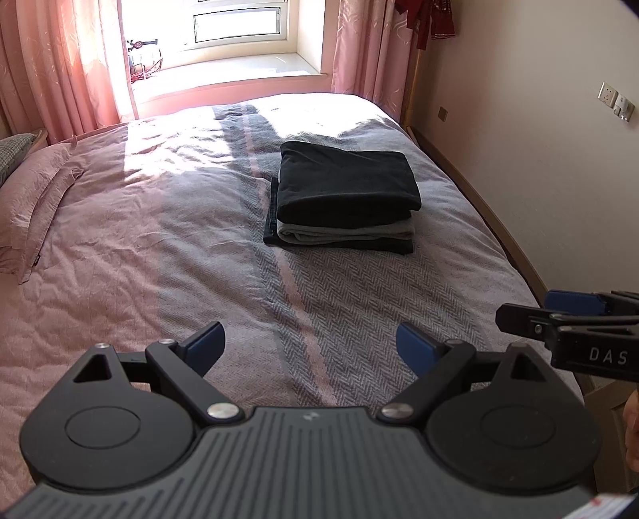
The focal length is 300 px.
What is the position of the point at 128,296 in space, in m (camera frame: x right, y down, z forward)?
(-0.391, 0.092, 0.540)

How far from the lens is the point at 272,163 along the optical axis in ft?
2.720

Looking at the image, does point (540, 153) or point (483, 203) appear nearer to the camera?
point (540, 153)

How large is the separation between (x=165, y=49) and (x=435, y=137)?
220.8cm

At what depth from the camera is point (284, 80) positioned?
160.7 cm

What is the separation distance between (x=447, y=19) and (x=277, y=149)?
1.448m

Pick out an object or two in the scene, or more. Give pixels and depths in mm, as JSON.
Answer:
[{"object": "grey garment", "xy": [343, 231], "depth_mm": 620}, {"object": "wall", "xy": [539, 140], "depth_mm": 1049}]

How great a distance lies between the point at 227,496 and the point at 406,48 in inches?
78.23

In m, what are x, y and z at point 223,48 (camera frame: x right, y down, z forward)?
(-0.726, -1.649, 1.906)

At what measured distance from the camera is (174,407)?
58 mm

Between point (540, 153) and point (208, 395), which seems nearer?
point (208, 395)

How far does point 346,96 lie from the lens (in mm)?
1138

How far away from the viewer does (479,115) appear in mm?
1425

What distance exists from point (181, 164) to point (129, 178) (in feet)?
0.585

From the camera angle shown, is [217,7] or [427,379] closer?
[427,379]

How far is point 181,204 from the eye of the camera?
70.9cm

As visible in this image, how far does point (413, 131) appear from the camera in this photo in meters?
2.099

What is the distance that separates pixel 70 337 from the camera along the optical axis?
460 millimetres
